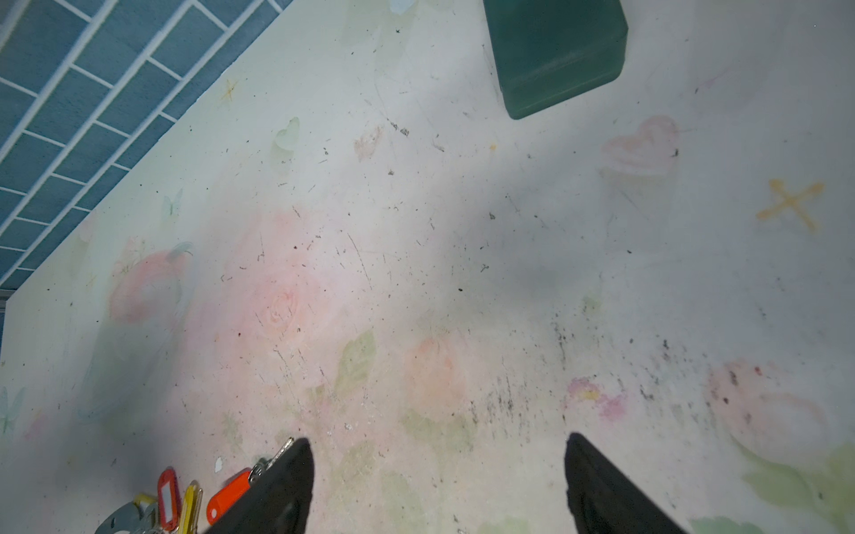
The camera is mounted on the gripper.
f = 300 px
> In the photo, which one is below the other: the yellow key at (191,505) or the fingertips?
the yellow key at (191,505)
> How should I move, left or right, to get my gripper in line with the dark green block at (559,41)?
right
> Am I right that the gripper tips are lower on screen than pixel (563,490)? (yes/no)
no
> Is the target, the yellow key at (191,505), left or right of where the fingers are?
left
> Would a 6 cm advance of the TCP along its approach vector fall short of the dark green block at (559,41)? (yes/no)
yes
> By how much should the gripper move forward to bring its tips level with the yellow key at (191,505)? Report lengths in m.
0.097 m
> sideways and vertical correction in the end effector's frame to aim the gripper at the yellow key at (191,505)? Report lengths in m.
left 0.218 m, down 0.204 m
